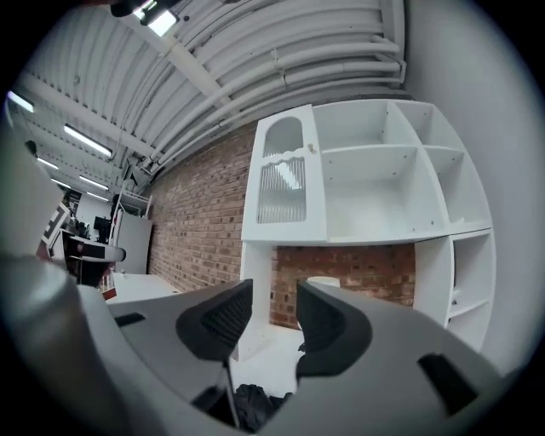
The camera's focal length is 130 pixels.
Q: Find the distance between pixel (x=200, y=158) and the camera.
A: 147.1 cm.
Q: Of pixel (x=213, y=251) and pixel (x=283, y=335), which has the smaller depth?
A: Pixel (x=283, y=335).
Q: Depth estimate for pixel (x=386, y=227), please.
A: 48.4 cm.
